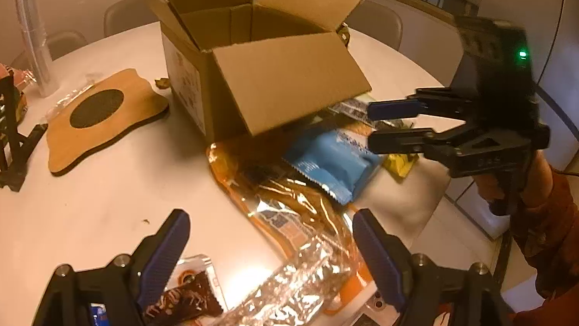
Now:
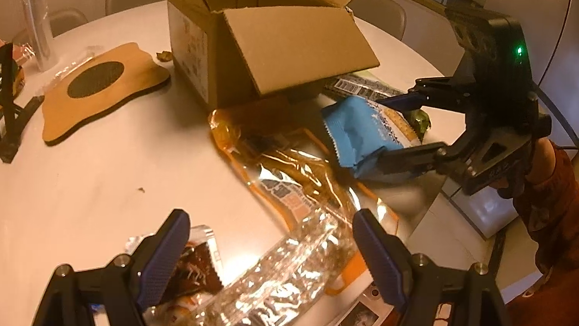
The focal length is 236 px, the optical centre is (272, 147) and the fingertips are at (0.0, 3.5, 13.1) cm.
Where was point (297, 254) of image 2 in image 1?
[294, 280]
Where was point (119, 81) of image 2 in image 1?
[120, 111]
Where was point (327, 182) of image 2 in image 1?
[322, 210]
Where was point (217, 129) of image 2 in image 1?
[215, 163]
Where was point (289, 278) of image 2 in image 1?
[287, 302]
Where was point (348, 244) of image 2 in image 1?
[342, 269]
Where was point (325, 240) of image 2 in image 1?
[320, 266]
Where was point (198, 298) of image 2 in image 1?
[201, 321]
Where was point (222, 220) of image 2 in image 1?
[222, 249]
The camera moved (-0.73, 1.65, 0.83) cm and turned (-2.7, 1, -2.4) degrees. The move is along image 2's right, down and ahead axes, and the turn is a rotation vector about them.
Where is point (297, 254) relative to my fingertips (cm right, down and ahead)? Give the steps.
In image 1: (294, 280)
Lens distortion: large, but it mostly cancels out here
Without the rotation = (294, 280) rotated by (2.7, -1, 2.4) degrees = (284, 266)
Disparity in x = 284 - 297 = -13 px
Pixels from centre = 284 - 272 = 12 px
Depth = (focal length × move right - pixels from centre × move ahead) / disparity = (236 × (-0.73) - 12 × 0.83) / (-13) = (-172.28 - 9.96) / (-13) = -182.24 / (-13) = 14.0 cm
Right of the camera ≈ 1.6 cm
Down from the camera ≈ 6.9 cm
From the fingertips = (right, down, depth) - fingertips = (1.6, 6.9, 14.0) - (0.0, 3.5, 13.1) = (1.6, 3.4, 0.9) cm
If I closed now, would that point be between the fingertips? no
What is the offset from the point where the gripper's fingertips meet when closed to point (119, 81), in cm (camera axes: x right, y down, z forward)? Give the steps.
In image 1: (120, 111)
Lens distortion: too large to triangulate
Depth ≈ 25.1 cm
Right of the camera ≈ -19.8 cm
Down from the camera ≈ -8.5 cm
From the fingertips = (right, down, depth) - fingertips = (-19.8, -8.5, 25.1) - (0.0, 3.5, 13.1) = (-19.8, -12.0, 12.0) cm
If I closed now, would that point be between the fingertips? no
